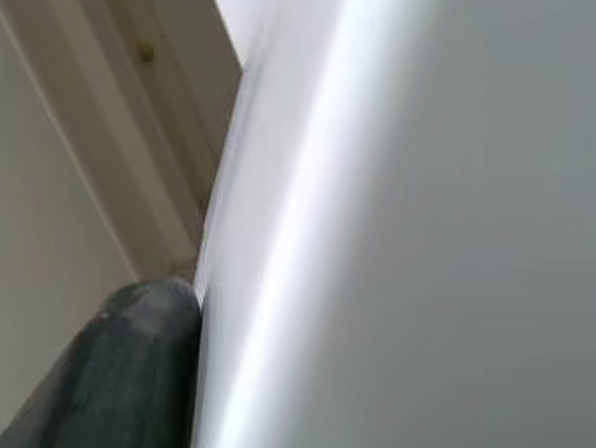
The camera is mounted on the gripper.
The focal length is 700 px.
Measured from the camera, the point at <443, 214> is 5.1 cm away.
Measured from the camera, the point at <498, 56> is 4.7 cm away.
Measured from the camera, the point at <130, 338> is 6.8 cm away.
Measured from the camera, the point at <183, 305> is 7.6 cm away.
